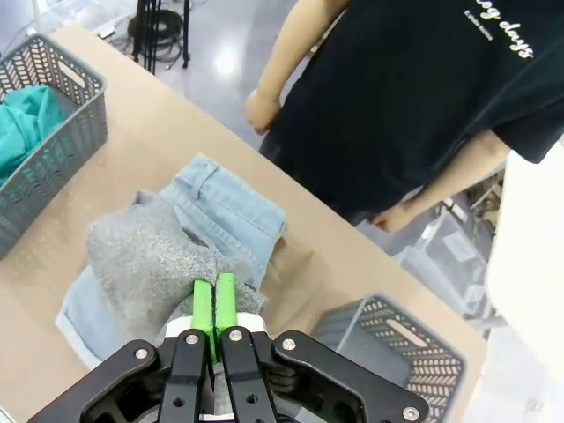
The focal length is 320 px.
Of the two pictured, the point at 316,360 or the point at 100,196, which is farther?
the point at 100,196

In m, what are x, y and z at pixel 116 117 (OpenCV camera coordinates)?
(-0.244, -0.145, 0.409)

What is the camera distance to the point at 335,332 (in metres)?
0.34

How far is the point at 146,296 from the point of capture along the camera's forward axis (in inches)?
5.67

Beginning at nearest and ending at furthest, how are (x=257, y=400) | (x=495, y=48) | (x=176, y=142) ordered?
(x=257, y=400) → (x=495, y=48) → (x=176, y=142)

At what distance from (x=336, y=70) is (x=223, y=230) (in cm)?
29.2

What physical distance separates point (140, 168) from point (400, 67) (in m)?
0.37

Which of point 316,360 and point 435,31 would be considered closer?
point 316,360

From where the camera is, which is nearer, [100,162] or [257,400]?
[257,400]

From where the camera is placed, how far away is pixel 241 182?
33.9cm

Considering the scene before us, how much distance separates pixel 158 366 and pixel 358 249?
0.40 meters

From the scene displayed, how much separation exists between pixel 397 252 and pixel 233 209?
3.840 ft

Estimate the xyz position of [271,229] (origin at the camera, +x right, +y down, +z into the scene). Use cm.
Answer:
(-1.3, 1.4, 35.0)

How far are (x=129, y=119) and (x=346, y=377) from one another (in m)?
0.45

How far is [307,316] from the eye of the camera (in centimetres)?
41.3

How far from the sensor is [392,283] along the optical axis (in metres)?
0.46

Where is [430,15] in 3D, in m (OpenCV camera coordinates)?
(0.177, -0.243, 0.304)

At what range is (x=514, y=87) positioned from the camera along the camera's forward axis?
0.30m

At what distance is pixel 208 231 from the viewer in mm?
333

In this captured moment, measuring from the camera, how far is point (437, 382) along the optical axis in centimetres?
37.2

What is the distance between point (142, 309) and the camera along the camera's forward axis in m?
0.15

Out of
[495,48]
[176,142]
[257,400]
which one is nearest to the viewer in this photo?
[257,400]

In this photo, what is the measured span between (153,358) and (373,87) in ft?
1.42
